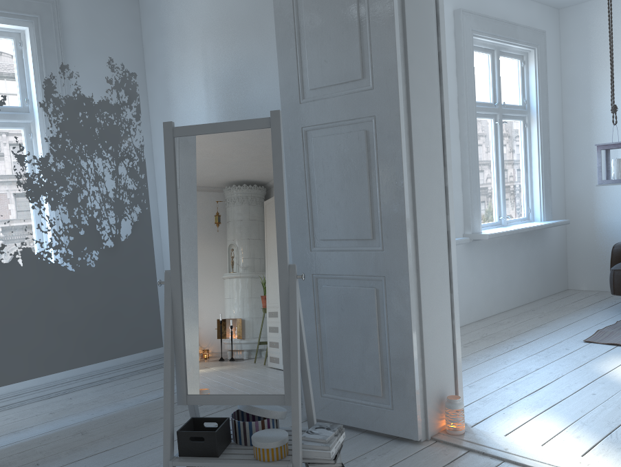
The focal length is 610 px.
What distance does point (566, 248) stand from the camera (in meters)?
6.31

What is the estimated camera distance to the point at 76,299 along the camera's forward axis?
3.47 m

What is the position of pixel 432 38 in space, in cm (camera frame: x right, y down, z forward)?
(56, -89, 281)

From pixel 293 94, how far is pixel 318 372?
139 centimetres

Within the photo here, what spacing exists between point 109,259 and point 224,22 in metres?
1.56

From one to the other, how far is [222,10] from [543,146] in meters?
3.53

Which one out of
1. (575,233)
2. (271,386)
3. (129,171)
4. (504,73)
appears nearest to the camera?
(271,386)

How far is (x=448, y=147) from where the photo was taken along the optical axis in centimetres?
289

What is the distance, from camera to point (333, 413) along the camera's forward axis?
9.90 ft

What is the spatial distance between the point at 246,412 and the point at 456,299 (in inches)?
44.6

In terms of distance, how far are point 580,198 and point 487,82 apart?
1679mm

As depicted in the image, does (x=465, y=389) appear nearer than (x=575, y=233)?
Yes

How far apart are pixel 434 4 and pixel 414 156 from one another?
2.38 feet

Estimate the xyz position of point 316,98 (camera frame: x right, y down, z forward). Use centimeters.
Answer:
(3, -64, 291)

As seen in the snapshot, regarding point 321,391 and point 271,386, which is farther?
point 321,391

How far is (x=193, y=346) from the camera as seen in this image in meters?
2.43

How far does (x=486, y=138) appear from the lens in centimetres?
541

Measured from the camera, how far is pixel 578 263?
6.24 m

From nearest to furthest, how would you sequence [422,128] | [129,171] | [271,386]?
1. [271,386]
2. [422,128]
3. [129,171]

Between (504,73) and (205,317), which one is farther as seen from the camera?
(504,73)

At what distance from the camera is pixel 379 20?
8.74ft

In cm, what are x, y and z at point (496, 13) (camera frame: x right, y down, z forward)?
(161, -190, 536)

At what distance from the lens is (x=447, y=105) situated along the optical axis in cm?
288
